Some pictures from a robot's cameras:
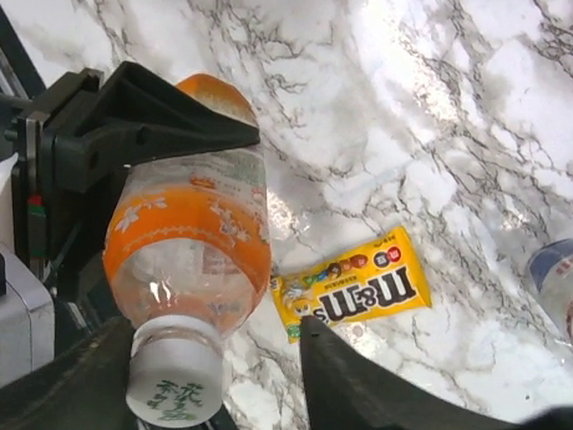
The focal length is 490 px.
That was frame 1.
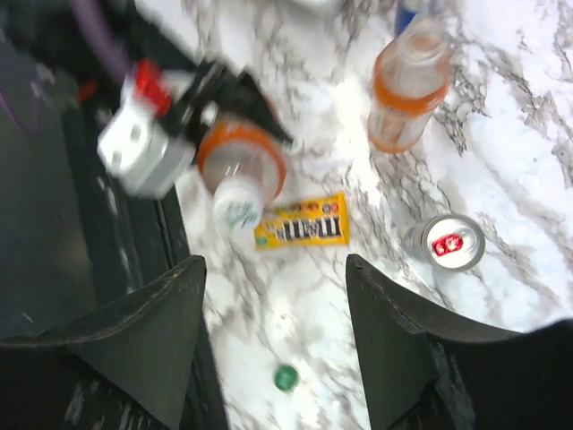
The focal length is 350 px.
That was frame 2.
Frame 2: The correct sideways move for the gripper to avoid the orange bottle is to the left.
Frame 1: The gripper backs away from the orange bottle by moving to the right.
